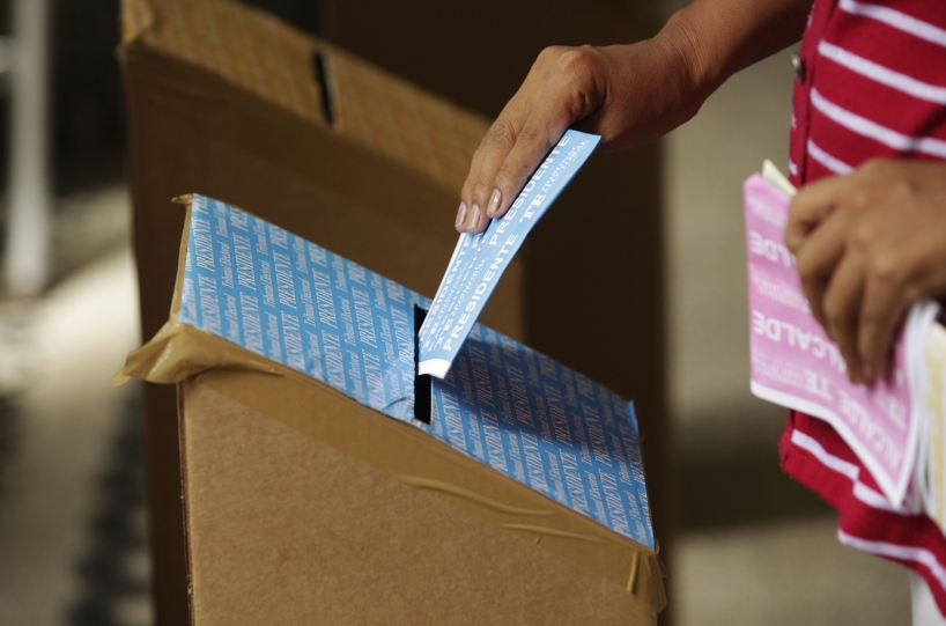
[request] What depth would a depth sensor at the camera report for the pink ballot paper at (817,356)? I need it in metres.
[reply] 0.855
[request] How far apart, point to point, are the pink ballot paper at (817,356) and the brown cardboard box at (386,476)? I need it in metres.
[reply] 0.287
[request] What depth does the camera see the packing tape on box at (394,450) at? I need it in metres.
[reply] 0.921
[request] I'd like the distance from the camera to the brown cardboard box at (386,476). I need it in metres.
[reply] 0.921
